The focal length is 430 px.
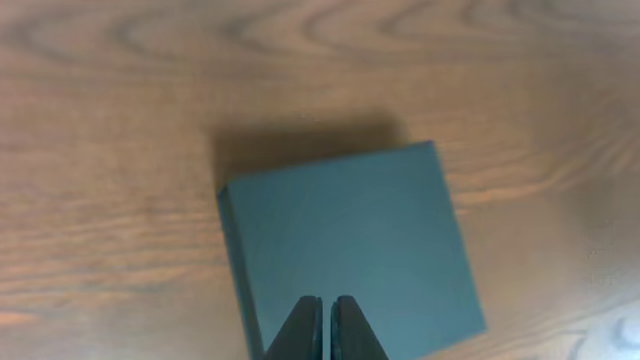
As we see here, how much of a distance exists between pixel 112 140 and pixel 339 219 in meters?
0.22

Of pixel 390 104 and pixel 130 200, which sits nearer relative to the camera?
pixel 130 200

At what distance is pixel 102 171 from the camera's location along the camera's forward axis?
393mm

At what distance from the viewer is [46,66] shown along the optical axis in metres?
0.40

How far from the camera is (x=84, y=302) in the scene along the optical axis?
0.37m

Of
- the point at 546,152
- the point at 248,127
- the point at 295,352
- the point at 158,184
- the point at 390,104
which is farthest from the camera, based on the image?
the point at 546,152

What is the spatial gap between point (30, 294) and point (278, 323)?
206 millimetres

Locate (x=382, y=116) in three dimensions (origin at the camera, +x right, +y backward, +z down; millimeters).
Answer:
(73, -508, -75)

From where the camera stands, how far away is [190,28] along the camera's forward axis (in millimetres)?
452

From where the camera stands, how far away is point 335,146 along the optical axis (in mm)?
479

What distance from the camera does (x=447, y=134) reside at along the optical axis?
1.755 ft

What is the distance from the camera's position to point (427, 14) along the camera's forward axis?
56.9cm

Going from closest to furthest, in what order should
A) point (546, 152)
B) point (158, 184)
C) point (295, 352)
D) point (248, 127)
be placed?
point (295, 352) < point (158, 184) < point (248, 127) < point (546, 152)

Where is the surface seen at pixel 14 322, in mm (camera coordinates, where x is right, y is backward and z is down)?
(-243, -348, 113)

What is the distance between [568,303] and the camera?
53.9cm

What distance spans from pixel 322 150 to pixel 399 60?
16.4 centimetres

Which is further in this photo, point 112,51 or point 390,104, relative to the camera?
point 390,104

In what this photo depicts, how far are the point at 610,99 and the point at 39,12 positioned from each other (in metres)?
0.76

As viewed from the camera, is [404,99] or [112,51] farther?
[404,99]

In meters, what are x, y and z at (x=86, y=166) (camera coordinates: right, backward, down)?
(-0.211, -0.390, -0.013)

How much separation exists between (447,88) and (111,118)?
393mm

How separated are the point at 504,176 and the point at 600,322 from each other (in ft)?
0.73

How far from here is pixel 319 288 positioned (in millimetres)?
351
